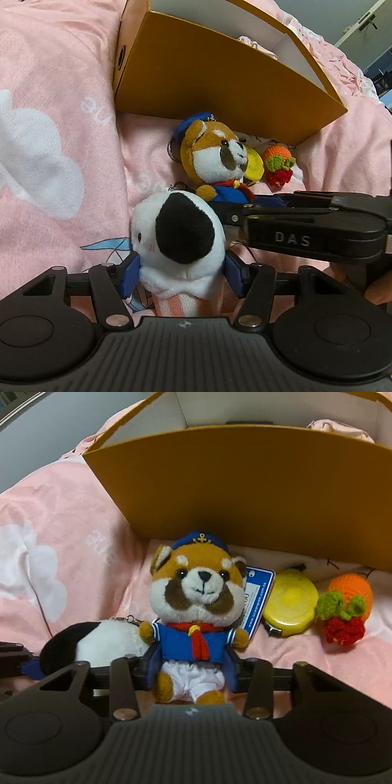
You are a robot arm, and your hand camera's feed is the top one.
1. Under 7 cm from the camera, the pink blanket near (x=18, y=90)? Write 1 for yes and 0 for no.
0
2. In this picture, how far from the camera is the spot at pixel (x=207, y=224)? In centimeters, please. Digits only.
11.9
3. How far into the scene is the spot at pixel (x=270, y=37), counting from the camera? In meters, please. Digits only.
0.332
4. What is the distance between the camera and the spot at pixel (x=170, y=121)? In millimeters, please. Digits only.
232
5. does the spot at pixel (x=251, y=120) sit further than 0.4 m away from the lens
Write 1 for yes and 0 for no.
0
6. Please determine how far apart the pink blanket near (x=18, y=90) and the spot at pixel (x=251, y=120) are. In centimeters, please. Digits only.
24.4
